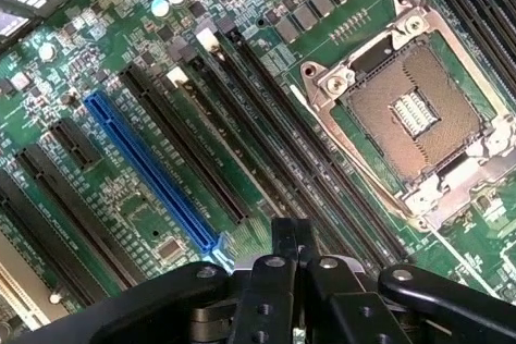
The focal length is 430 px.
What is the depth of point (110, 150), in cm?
20.6
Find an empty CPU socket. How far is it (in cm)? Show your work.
Pixel: (418, 118)
Endpoints: (379, 66), (451, 161)
Size in the image = √((451 − 379)² + (161 − 66)²) = 119 px
True size ≈ 5.8 cm
Depth = focal length × true size / size in the image = 430 × 5.8 / 119 = 21.0 cm
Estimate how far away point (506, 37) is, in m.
0.203
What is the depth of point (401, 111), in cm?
20.7
